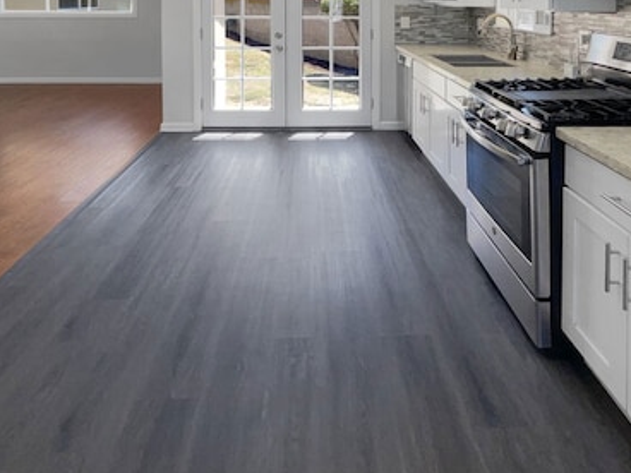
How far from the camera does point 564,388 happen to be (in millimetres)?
3007

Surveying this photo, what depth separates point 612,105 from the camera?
3402 mm

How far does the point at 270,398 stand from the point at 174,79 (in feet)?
21.1

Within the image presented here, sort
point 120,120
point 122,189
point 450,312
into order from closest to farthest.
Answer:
point 450,312 → point 122,189 → point 120,120

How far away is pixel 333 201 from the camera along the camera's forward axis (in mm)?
5909

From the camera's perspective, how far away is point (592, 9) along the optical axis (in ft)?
14.7

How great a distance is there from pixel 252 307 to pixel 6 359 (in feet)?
3.39

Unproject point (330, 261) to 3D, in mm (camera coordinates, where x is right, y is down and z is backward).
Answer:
(74, 125, -4550)

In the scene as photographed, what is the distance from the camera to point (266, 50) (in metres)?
8.96

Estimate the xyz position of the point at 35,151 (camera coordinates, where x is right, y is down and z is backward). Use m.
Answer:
(-2.47, -0.75, -7.99)

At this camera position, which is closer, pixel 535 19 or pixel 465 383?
pixel 465 383

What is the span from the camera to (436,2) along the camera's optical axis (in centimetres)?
808

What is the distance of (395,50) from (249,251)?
465cm

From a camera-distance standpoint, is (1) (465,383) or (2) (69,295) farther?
(2) (69,295)

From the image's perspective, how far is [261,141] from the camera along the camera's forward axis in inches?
332

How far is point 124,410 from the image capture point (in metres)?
2.87

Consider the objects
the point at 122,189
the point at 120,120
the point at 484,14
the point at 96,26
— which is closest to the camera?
the point at 122,189

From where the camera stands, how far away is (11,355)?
131 inches

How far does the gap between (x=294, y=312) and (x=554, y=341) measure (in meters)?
1.10

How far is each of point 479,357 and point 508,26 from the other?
4.45 m

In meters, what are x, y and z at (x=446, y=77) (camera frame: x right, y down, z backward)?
(0.84, -1.02, -5.73)

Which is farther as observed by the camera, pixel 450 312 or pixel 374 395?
pixel 450 312

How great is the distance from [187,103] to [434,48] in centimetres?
255
